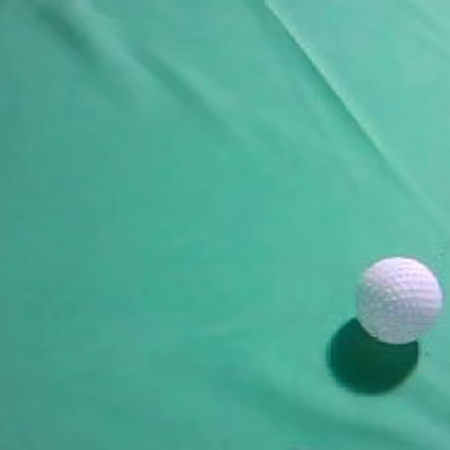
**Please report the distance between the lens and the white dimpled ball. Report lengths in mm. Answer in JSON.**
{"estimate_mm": 412}

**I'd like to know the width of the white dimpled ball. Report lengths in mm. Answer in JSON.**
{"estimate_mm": 38}

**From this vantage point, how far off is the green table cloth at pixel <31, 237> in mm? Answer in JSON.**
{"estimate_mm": 471}

